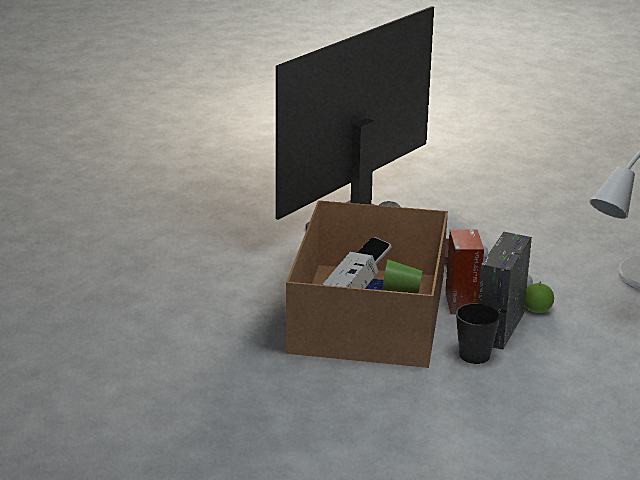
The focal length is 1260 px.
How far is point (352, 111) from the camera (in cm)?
302.8
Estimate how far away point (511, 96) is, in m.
4.029
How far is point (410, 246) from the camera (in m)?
2.924
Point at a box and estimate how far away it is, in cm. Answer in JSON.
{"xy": [463, 268], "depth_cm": 274.1}
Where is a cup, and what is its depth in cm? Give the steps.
Pixel: (401, 278)
Edge pixels: (384, 275), (420, 280)
Apparent span = √((420 − 384)² + (280 − 275)²) = 36 px
Real span ≈ 7.7 cm
Depth = focal length × real span / apparent span = 1260 × 7.7 / 36 = 269.5 cm
